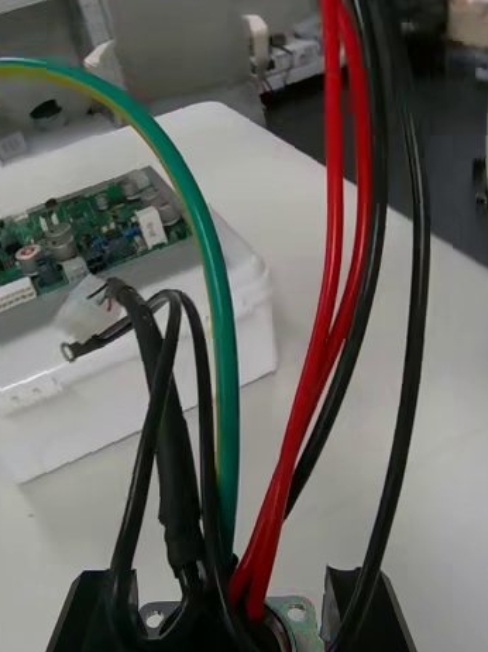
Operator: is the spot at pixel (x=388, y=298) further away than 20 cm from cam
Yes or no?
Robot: yes
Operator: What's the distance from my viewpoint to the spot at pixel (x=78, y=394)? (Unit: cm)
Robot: It's about 40.0 cm away.
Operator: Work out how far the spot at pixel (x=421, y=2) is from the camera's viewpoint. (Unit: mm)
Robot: Depth: 2638 mm.
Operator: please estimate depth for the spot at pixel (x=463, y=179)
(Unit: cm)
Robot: 206.4 cm, roughly.
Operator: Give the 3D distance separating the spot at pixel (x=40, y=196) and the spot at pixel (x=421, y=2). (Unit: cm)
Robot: About 247.9 cm.
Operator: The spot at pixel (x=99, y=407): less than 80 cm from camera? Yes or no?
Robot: yes
